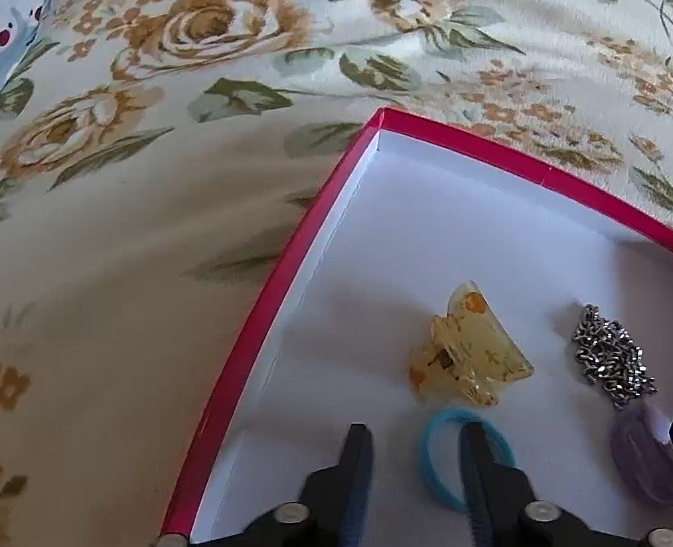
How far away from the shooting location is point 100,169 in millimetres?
241

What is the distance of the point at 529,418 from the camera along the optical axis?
0.458 ft

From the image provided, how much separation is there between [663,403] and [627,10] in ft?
1.417

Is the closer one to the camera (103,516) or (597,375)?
(103,516)

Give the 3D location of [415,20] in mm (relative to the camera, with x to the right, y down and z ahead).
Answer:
(62, -248, 337)

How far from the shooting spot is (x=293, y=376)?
14.5cm

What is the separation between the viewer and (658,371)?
152 mm

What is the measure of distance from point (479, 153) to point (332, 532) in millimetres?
196

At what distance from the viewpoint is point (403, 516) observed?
0.379 ft

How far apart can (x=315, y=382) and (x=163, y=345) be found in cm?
6.9

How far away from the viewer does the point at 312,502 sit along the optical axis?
79 mm

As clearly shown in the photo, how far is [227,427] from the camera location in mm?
116

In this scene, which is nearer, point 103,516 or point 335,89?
point 103,516

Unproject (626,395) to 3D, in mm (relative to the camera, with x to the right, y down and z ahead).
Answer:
(128, 52, 142)

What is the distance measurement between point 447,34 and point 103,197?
32.6 cm

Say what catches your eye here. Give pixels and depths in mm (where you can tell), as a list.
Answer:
- silver chain [610,356]
- purple scrunchie [650,462]: 114 mm
- blue hair tie [442,462]
- red box [275,302]: 141 mm
- floral bedspread [341,10]: 326 mm

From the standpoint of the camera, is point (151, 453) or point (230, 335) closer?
point (151, 453)

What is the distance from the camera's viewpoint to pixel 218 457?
0.114 meters
